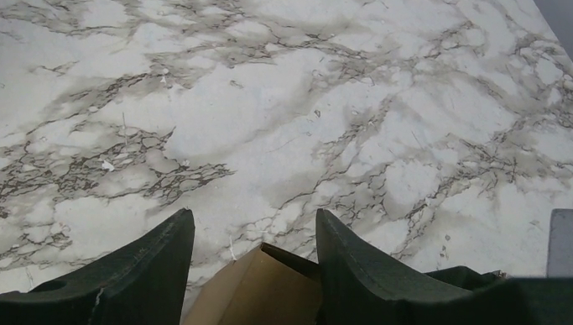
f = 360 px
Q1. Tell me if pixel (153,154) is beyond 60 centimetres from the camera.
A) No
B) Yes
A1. A) No

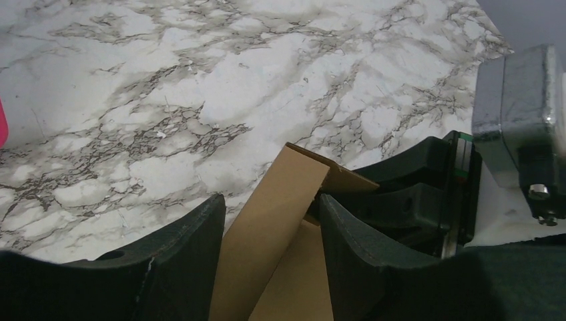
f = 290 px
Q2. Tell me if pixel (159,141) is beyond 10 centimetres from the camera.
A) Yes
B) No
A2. A) Yes

